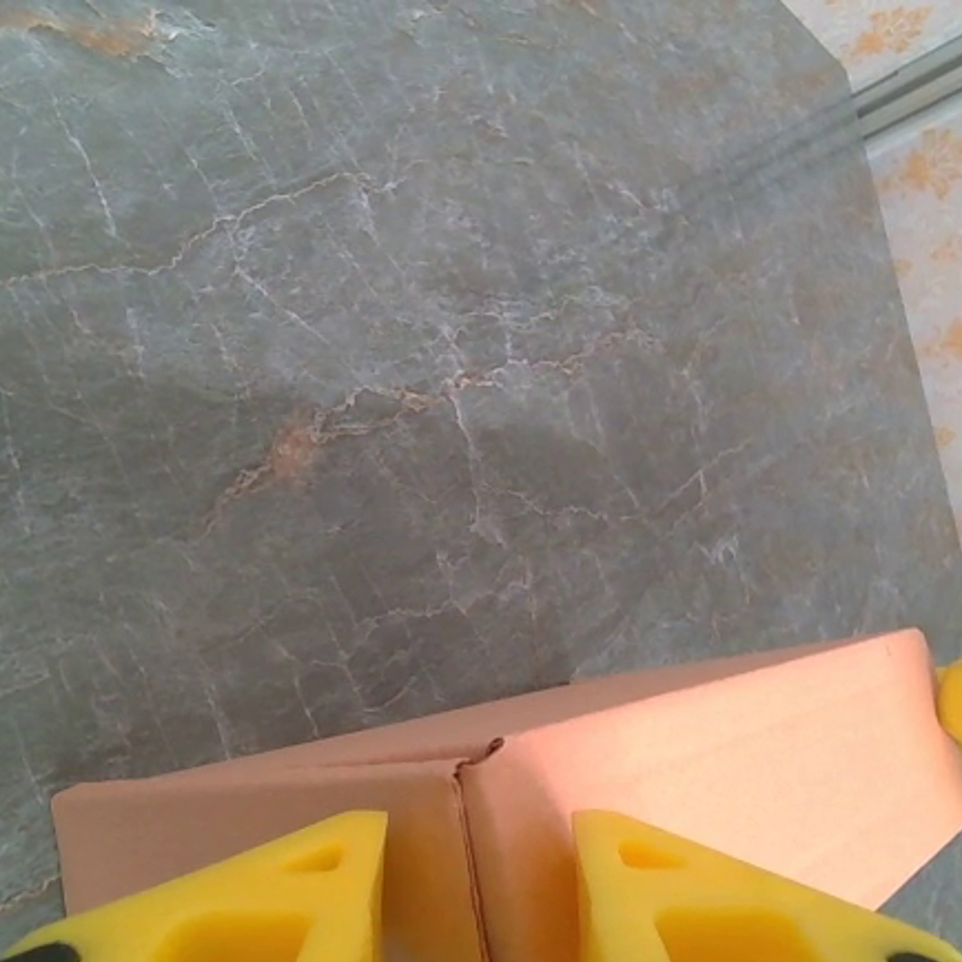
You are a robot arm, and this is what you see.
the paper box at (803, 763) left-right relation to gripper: Right.
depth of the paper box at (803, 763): 13.9cm.
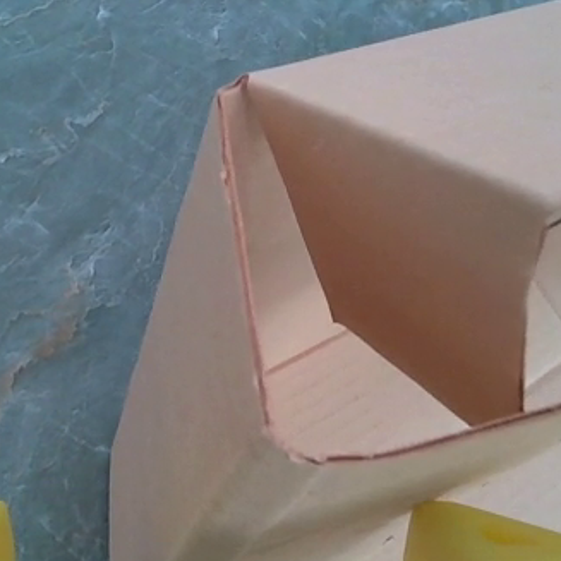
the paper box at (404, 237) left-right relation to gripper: Right.
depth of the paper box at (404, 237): 6.5cm.
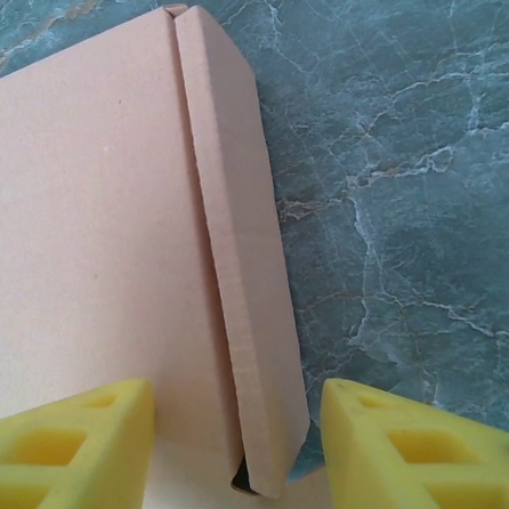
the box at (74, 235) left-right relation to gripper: Left.
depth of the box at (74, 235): 10.2cm.
